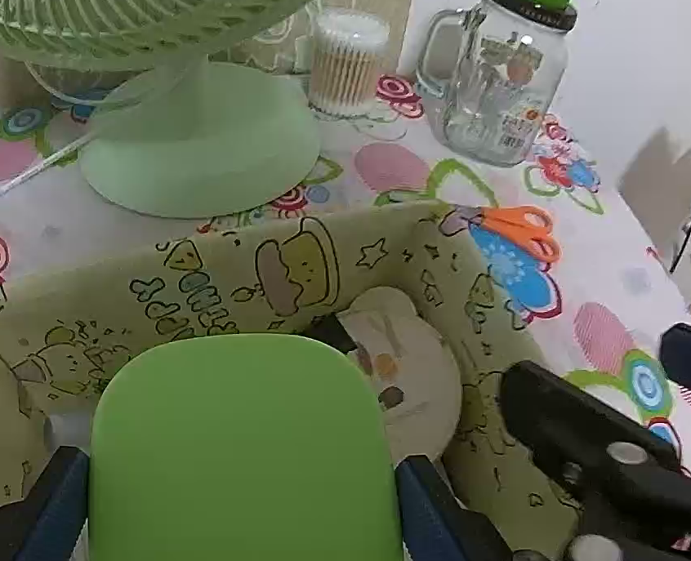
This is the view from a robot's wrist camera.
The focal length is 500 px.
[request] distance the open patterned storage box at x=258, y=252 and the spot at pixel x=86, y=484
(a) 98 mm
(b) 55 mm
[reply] a
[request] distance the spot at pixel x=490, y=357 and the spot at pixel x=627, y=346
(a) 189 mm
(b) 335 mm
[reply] a
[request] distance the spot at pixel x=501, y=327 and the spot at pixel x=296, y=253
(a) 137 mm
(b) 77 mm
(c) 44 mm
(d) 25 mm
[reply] b
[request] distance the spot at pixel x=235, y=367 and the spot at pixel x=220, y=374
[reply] 4 mm
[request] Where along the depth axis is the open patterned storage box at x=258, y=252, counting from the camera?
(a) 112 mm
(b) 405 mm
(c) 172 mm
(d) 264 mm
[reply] c
